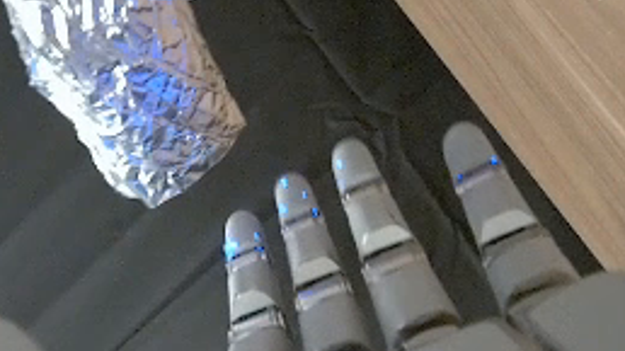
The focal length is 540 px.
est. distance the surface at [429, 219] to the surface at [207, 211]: 0.223 meters
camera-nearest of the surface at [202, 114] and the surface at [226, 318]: the surface at [202, 114]
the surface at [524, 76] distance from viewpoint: 0.429 meters
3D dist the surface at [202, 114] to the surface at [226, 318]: 0.336 meters
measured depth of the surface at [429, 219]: 0.546 meters
